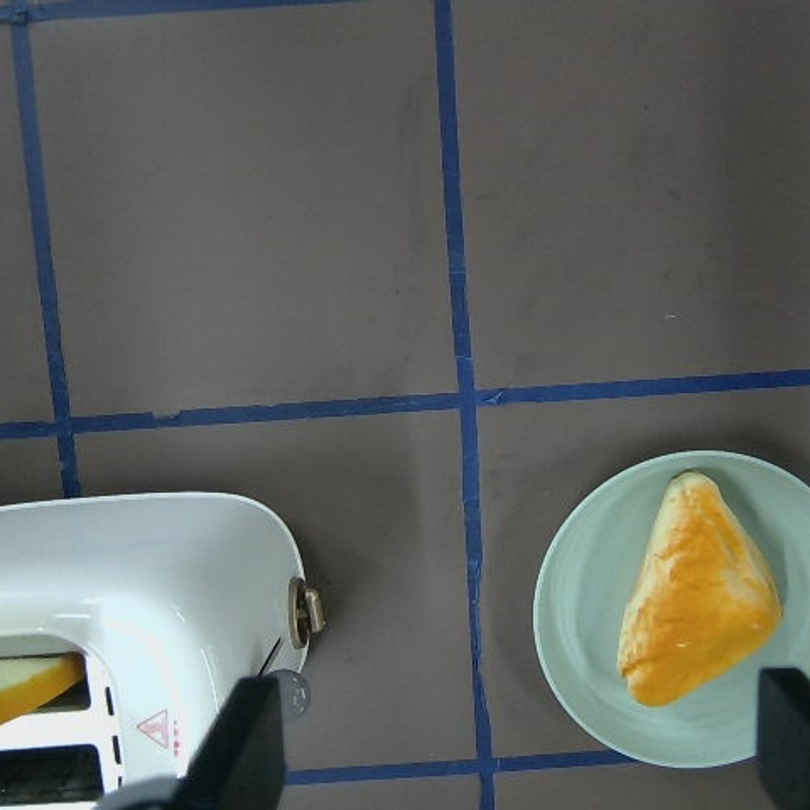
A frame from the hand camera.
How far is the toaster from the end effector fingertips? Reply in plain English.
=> The distance from the fingertips to the toaster is 227 mm.
